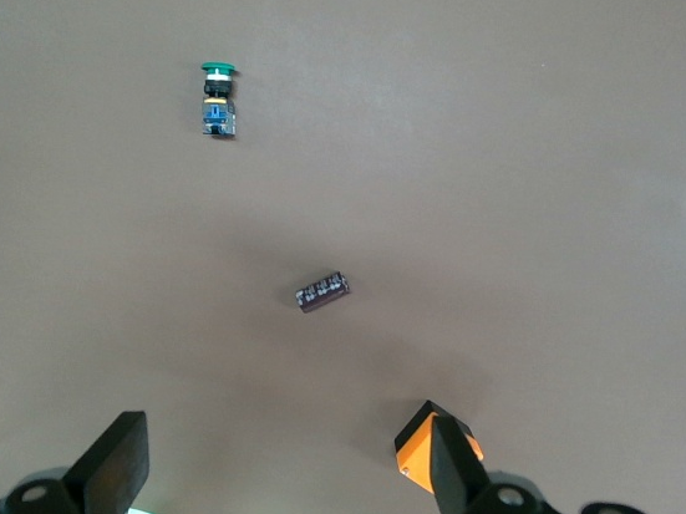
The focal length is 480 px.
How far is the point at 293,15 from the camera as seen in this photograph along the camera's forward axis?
0.541 meters

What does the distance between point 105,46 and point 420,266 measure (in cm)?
45.6

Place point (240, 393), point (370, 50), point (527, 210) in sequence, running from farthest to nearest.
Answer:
1. point (240, 393)
2. point (527, 210)
3. point (370, 50)

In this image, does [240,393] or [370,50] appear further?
[240,393]

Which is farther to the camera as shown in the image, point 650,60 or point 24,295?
point 24,295

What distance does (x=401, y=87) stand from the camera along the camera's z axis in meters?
0.558

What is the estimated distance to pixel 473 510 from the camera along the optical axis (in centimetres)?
10.3

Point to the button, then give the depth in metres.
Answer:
[217,101], 0.524 metres

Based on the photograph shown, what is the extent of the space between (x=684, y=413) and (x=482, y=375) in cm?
27.1

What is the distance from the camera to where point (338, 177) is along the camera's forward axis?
1.899 ft

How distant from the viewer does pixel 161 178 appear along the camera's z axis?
57.7 centimetres

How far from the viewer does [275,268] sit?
60.1 cm

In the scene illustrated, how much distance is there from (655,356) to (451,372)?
261 mm

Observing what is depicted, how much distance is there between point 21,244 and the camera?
1.943 ft

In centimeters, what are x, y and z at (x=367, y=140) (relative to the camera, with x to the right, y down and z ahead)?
(2.9, -13.8, 57.0)

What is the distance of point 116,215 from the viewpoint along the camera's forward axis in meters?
0.586

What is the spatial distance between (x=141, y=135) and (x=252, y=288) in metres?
0.229

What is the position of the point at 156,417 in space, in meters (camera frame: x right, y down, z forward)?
(-0.252, 0.217, 0.641)
